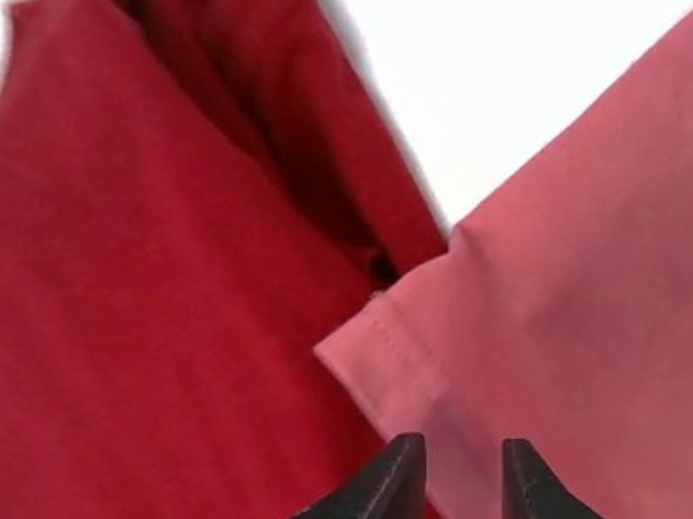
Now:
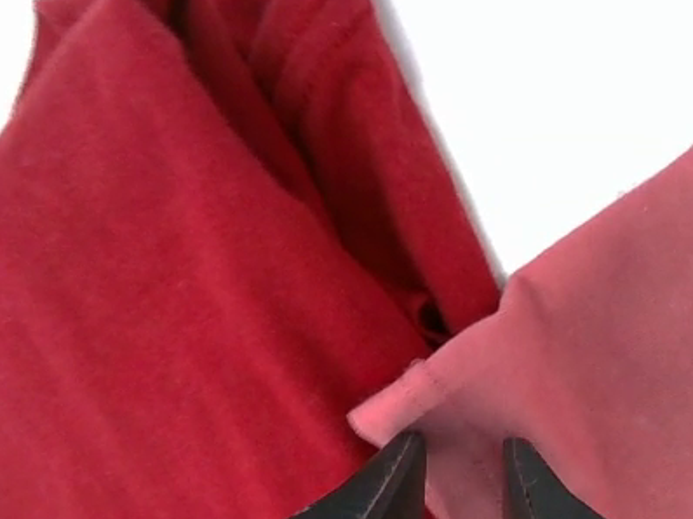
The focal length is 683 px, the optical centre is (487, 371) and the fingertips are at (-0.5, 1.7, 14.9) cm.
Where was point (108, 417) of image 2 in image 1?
[96, 380]
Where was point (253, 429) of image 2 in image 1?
[228, 376]
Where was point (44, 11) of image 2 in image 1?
[16, 12]
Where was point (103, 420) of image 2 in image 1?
[91, 384]
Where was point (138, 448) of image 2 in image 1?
[125, 407]
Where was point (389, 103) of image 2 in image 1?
[332, 73]
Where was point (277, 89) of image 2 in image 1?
[230, 66]
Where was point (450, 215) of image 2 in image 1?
[394, 172]
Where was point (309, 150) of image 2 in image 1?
[261, 118]
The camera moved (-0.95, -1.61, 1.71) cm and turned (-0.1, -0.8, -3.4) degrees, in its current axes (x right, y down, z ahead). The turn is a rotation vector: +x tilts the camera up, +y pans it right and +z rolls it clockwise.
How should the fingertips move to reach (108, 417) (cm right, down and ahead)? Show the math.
In image 1: (96, 380)
Lens distortion: small
With the camera's turn undone = (96, 380) rotated by (0.1, 0.8, 3.4) degrees = (109, 356)
Disparity in y = 356 - 417 = -61 px
Pixels from centre = 356 - 371 = -15 px
Depth = (focal length * move down - pixels from centre * move ahead) / disparity = (683 * (-1.61) - (-15) * 1.71) / (-61) = (-1099.63 - (-25.65)) / (-61) = -1073.98 / (-61) = 17.6 cm
Right of the camera = (x - centre x) * depth / focal length = (108 - 487) * 17.6 / 683 = -9.8 cm
Down from the camera = (y - centre y) * depth / focal length = (417 - 371) * 17.6 / 683 = 1.2 cm
Offset = (right, down, depth) - fingertips = (-9.8, 1.2, 17.6) - (-0.5, 1.7, 14.9) = (-9.3, -0.5, 2.7) cm
Would closing now pinch that exact spot? no
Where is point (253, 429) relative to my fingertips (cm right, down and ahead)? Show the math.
In image 1: (228, 376)
Lens distortion: small
With the camera's turn undone = (228, 376) rotated by (0.1, 0.8, 3.4) degrees = (239, 360)
Disparity in y = 360 - 429 = -69 px
Pixels from centre = 360 - 371 = -11 px
Depth = (focal length * move down - pixels from centre * move ahead) / disparity = (683 * (-1.61) - (-11) * 1.71) / (-69) = (-1099.63 - (-18.81)) / (-69) = -1080.82 / (-69) = 15.7 cm
Right of the camera = (x - centre x) * depth / focal length = (253 - 487) * 15.7 / 683 = -5.4 cm
Down from the camera = (y - centre y) * depth / focal length = (429 - 371) * 15.7 / 683 = 1.3 cm
Offset = (right, down, depth) - fingertips = (-5.4, 1.3, 15.7) - (-0.5, 1.7, 14.9) = (-4.9, -0.4, 0.8) cm
Would closing now pinch that exact spot? maybe
